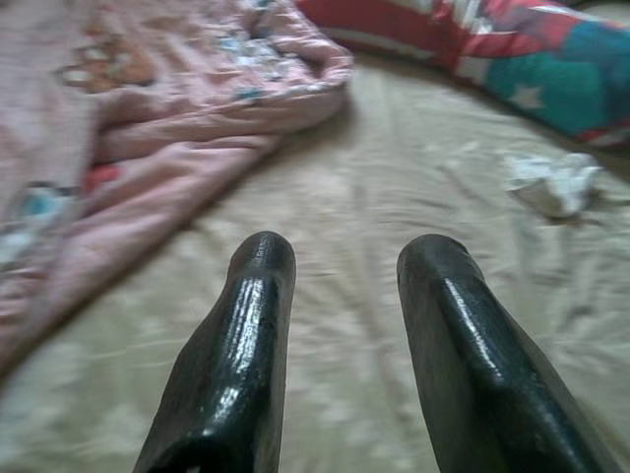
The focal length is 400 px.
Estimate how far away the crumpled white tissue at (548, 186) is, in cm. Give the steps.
Real size ≈ 14.7 cm
Edges: (505, 187), (594, 185)
Apparent size = √((594 - 505)² + (187 - 185)²) = 89 px
Distance from the camera = focal length · real size / apparent size = 400 · 14.7 / 89 = 66.1 cm
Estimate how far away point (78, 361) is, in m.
0.35
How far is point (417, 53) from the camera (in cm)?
88.5
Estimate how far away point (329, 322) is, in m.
0.42
